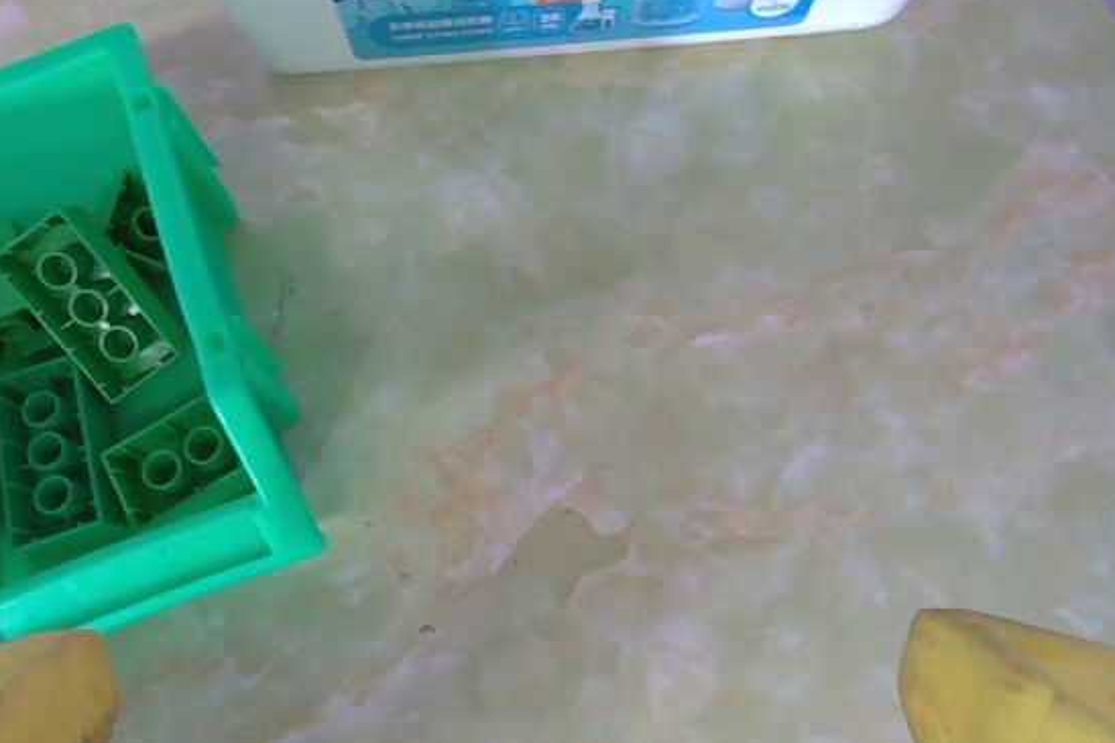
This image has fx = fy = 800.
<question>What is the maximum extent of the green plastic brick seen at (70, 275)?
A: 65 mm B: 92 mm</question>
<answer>A</answer>
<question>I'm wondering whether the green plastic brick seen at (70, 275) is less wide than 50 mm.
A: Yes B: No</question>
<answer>A</answer>
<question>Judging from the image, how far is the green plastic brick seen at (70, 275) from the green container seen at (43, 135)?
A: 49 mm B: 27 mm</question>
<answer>A</answer>
